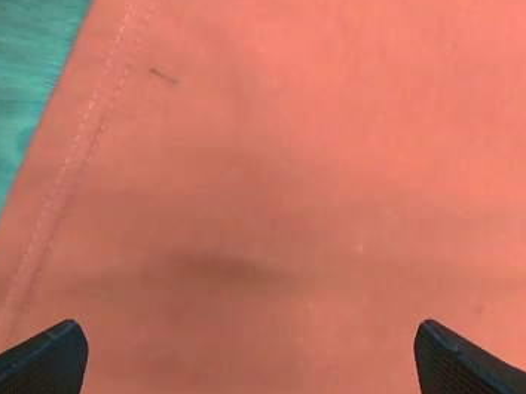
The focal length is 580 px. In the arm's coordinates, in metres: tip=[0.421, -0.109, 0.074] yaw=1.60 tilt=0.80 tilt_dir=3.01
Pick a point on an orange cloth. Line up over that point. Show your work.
Orange cloth: pixel (342, 121)
Spot straight below the gripper: (226, 300)
Gap right in the image ≈ 0.041 m
Gap up in the image ≈ 0.063 m
Image right, in the arm's axes = (cos(yaw), sin(yaw)) = (cos(1.60), sin(1.60)) = (-0.029, 1.000)
Image up, in the arm's axes = (-sin(yaw), cos(yaw)) = (-1.000, -0.029)
Move = gap right × image right + gap up × image up = 0.041 × (-0.029, 1.000) + 0.063 × (-1.000, -0.029) = (-0.064, 0.039) m
Target = tip + move = (0.421, -0.109) + (-0.064, 0.039) = (0.357, -0.070) m
Distance to move = √((-0.064)² + 0.039²) = 0.075 m
Lined up already (within 0.02 m)? 0.075 ≥ 0.02, so no
